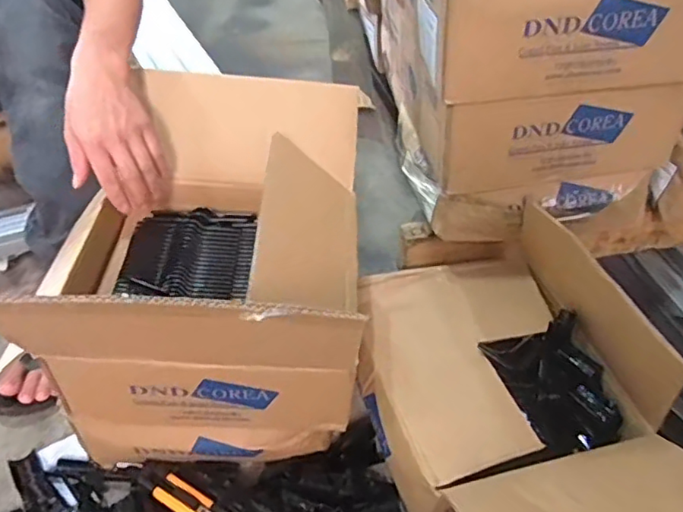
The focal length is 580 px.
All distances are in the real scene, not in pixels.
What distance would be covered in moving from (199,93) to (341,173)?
201 millimetres

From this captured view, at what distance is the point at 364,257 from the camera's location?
1.046m

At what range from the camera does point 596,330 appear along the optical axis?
71.8 centimetres

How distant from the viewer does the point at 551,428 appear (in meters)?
0.693

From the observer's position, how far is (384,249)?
105.2 cm

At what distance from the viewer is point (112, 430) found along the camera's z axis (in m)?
0.675

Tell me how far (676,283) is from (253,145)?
703 millimetres

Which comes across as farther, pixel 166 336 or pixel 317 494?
pixel 317 494

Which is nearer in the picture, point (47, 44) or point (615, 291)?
point (615, 291)

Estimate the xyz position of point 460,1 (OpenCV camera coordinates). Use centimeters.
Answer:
(11.9, -25.4, 57.4)

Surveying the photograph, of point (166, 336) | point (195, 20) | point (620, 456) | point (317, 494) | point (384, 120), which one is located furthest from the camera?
point (195, 20)

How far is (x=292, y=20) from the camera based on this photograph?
68.09 inches

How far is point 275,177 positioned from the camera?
64.0 centimetres

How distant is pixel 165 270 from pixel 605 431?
1.817 feet

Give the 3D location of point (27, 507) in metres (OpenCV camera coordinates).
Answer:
(-0.375, 0.301, 0.715)

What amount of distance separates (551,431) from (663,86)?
43.2 cm

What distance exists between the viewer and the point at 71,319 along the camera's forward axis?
19.17 inches

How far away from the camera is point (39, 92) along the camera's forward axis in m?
0.748

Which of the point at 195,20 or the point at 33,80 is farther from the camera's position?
the point at 195,20

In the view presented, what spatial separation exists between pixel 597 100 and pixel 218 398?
54.6cm

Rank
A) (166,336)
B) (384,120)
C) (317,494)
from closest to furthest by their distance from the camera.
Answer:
(166,336) < (317,494) < (384,120)

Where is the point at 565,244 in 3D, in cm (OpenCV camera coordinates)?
(28.0, -1.5, 71.1)

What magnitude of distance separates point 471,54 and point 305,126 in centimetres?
23.3
